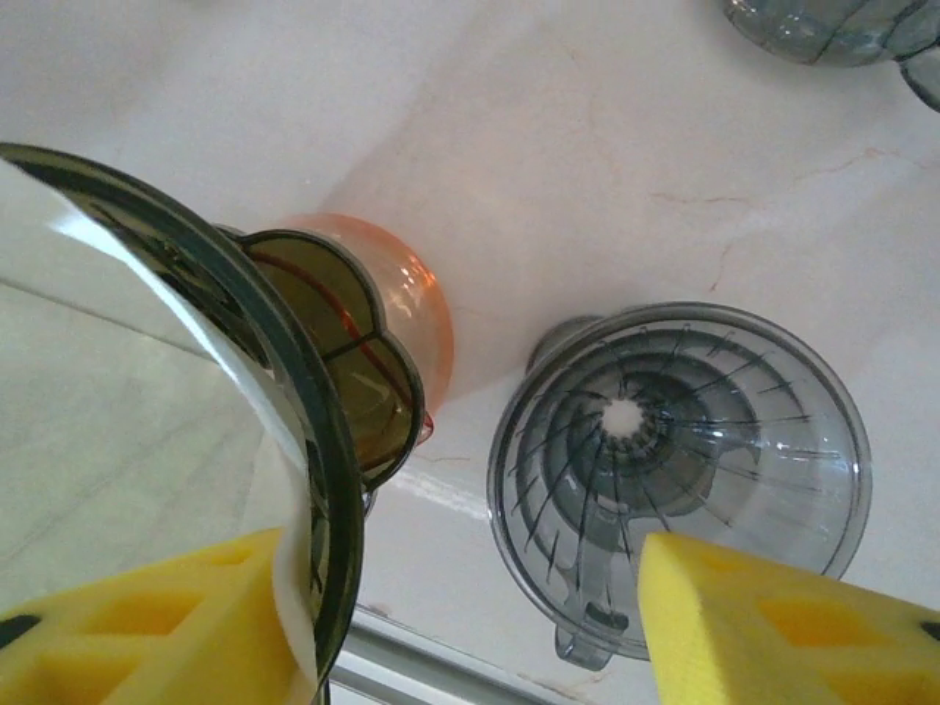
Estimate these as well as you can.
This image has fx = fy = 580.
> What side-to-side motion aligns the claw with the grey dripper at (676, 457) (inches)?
For the grey dripper at (676, 457): 3.1 inches to the right.
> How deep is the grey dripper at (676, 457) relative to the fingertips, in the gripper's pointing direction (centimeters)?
About 11.3 centimeters, forward only.
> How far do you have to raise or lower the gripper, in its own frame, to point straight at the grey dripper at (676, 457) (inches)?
The gripper's vertical error to the grey dripper at (676, 457), expressed in its own frame, is 2.5 inches down.
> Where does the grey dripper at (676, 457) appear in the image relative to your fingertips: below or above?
In the image, the grey dripper at (676, 457) is above the fingertips.
